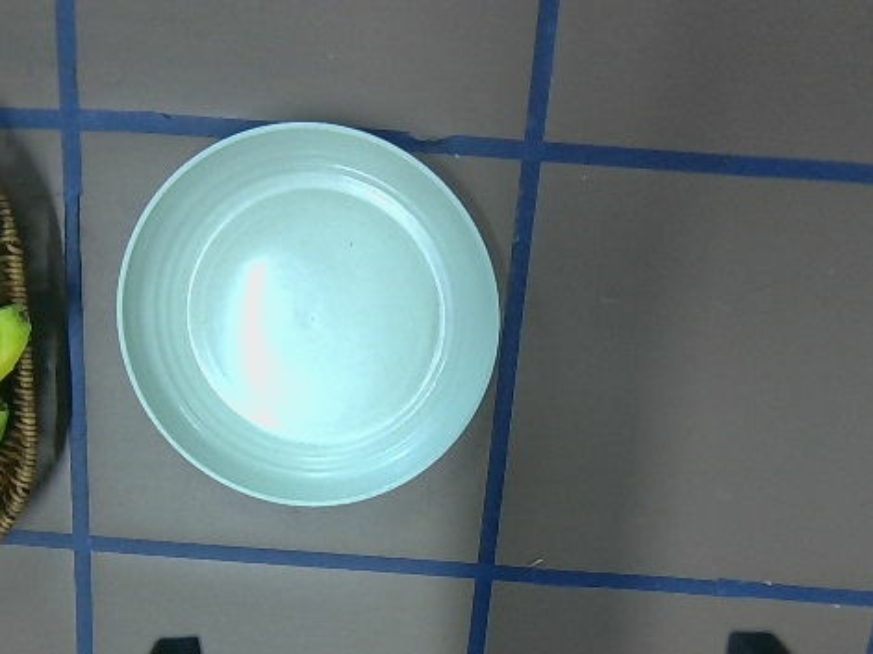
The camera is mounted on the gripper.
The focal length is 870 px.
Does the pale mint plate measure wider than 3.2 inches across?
yes
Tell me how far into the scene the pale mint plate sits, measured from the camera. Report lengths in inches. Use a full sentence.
The z-distance from the camera to the pale mint plate is 18.3 inches.
